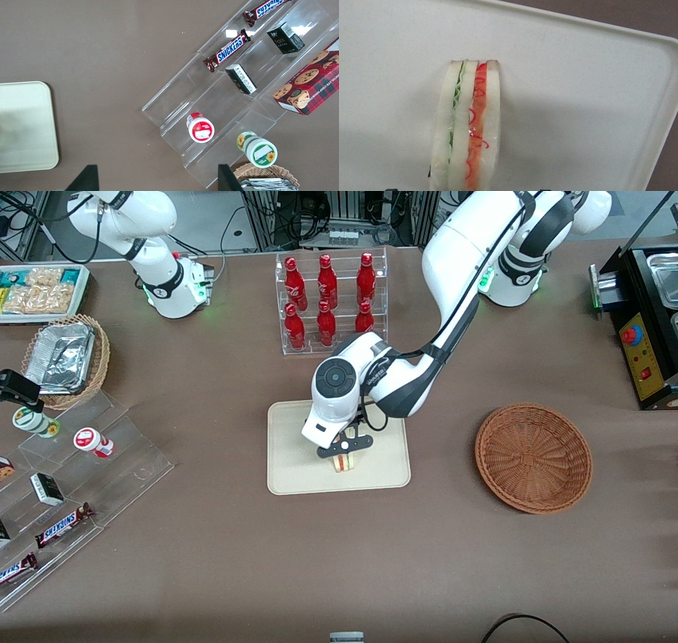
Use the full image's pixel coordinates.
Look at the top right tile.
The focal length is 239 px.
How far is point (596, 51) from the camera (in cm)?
22.8
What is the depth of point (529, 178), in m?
0.26
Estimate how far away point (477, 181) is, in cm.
17.1
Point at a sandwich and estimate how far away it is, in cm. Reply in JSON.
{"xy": [467, 150], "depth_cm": 17.7}
